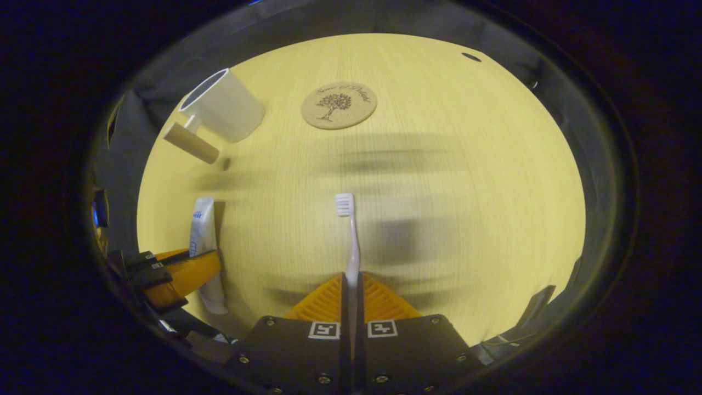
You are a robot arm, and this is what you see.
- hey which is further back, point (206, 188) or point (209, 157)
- Point (206, 188)
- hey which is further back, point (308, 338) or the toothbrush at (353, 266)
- The toothbrush at (353, 266)
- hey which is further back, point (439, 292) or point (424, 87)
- Point (424, 87)
